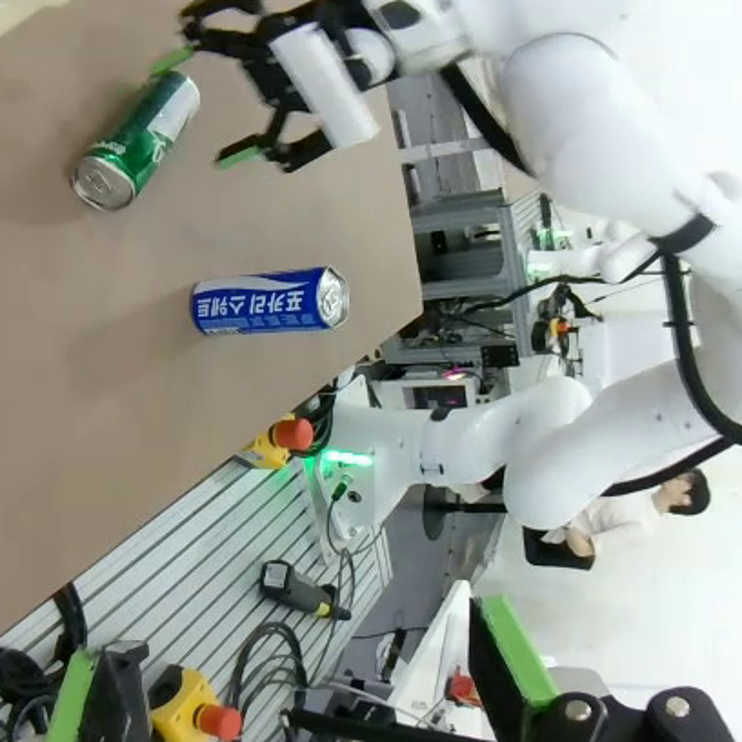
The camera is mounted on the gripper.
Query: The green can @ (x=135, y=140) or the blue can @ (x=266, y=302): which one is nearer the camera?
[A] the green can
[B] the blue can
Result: [A] the green can
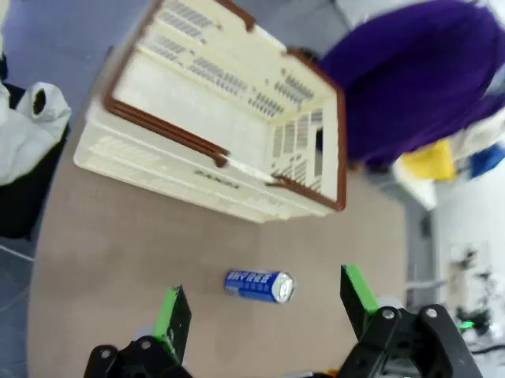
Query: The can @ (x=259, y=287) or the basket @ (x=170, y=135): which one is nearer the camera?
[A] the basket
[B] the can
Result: [A] the basket
